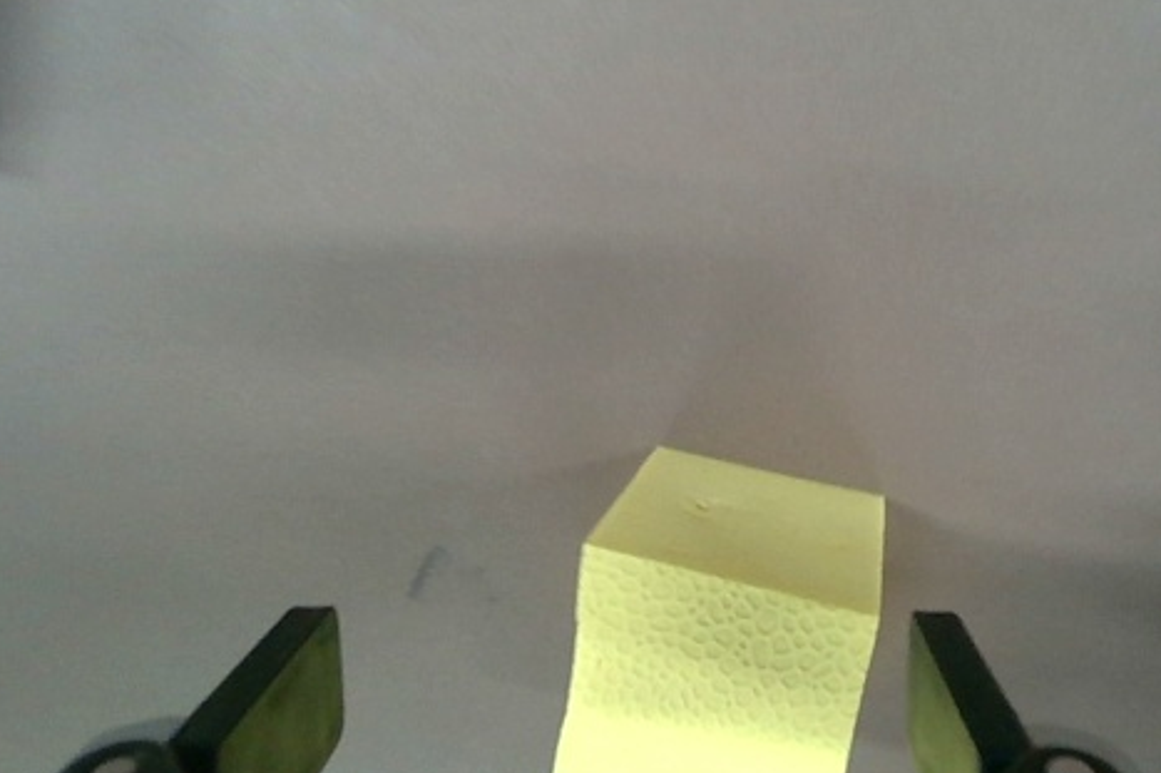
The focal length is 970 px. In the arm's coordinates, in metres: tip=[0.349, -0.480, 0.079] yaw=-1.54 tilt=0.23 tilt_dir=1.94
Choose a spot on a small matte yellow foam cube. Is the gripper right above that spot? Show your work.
Small matte yellow foam cube: at (729, 590)
Where the gripper would land: (653, 608)
Error right in the picture ~ 0.015 m
Error up in the picture ~ 0.006 m
Picture right, in the arm's axes = (cos(yaw), sin(yaw)) = (cos(-1.54), sin(-1.54)) = (0.031, -1.000)
Picture up, in the arm's axes = (-sin(yaw), cos(yaw)) = (1.000, 0.031)
Move = error right * picture right + error up * picture up = 0.015 * (0.031, -1.000) + 0.006 * (1.000, 0.031) = (0.006, -0.015) m
Goal = tip + move = (0.349, -0.480) + (0.006, -0.015) = (0.355, -0.495) m
Length of the move = sqrt(0.006**2 + (-0.015)**2) = 0.016 m
Lined up (within 0.02 m)? 0.016 < 0.02, so yes
